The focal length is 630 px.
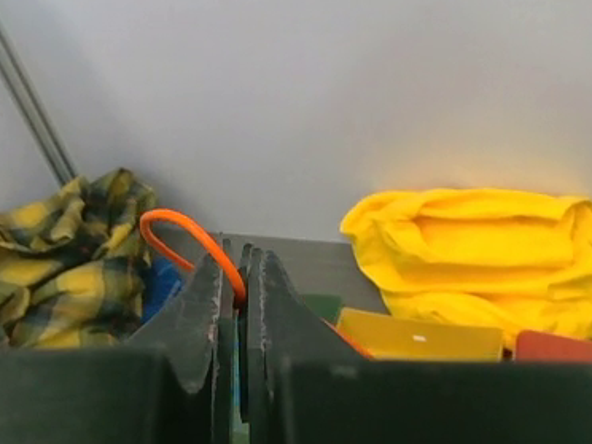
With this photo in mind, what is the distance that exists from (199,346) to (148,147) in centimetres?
89.3

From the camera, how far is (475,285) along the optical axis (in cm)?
73.6

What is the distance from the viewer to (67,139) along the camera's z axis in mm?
996

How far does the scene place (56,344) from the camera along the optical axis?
749mm

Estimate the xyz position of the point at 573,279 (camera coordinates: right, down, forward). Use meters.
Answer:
(0.302, 0.062, 0.700)

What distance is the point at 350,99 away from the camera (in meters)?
0.76

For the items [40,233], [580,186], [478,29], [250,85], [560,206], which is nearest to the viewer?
[478,29]

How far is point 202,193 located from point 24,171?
0.29 meters

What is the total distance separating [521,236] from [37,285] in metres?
0.58

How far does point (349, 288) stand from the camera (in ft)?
2.84

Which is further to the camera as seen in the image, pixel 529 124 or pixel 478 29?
pixel 529 124

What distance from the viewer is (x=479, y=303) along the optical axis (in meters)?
0.72

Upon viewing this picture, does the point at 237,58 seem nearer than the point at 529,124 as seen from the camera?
No

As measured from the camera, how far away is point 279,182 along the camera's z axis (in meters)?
0.90

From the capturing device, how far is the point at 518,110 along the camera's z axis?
0.70m

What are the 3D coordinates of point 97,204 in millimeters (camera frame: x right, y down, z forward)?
(-292, -26, 902)

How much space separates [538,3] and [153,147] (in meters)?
0.57

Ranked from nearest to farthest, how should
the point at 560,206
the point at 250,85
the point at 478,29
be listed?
the point at 478,29 < the point at 560,206 < the point at 250,85

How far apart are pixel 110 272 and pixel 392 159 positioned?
39.3 centimetres

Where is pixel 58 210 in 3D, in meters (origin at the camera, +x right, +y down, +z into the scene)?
(-0.357, -0.017, 0.914)

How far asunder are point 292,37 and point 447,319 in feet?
1.22

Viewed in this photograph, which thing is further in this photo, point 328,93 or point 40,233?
point 40,233

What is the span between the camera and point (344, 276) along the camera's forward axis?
2.907 ft
